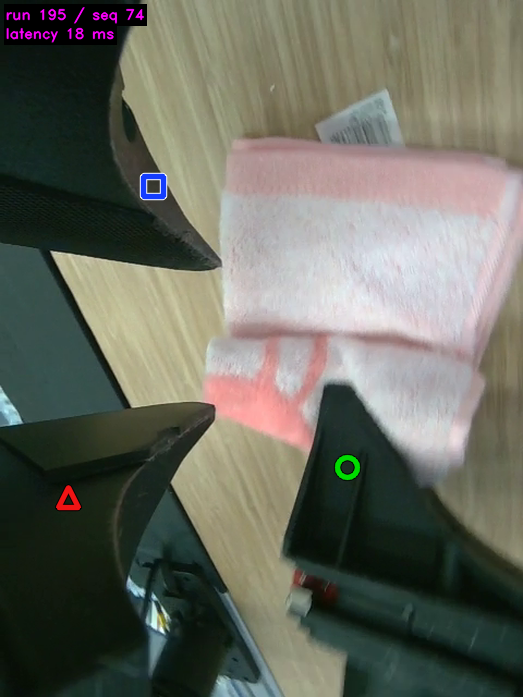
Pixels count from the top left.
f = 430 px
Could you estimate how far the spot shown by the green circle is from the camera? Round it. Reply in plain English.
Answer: Depth: 7 inches.
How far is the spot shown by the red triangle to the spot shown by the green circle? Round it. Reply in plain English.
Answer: It's about 6 inches.
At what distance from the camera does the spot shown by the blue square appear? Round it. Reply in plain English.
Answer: It's about 3 inches away.
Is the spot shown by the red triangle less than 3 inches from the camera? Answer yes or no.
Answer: yes
